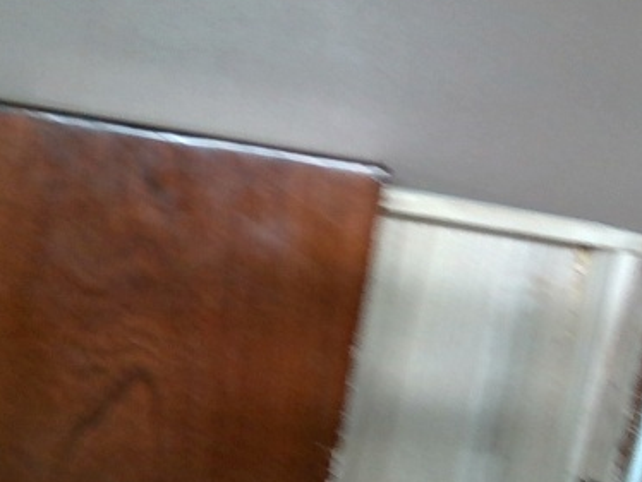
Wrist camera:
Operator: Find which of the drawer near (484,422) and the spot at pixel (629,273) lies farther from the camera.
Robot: The drawer near (484,422), I'd say.
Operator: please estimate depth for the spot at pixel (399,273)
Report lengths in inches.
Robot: It's about 15.8 inches away.
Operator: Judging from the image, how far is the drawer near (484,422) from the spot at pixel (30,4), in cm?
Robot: The distance is about 43.6 centimeters.
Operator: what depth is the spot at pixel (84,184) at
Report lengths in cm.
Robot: Close to 30.8 centimeters.
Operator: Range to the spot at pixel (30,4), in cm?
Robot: 50.3 centimeters or so.
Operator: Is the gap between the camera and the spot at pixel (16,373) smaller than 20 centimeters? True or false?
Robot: false
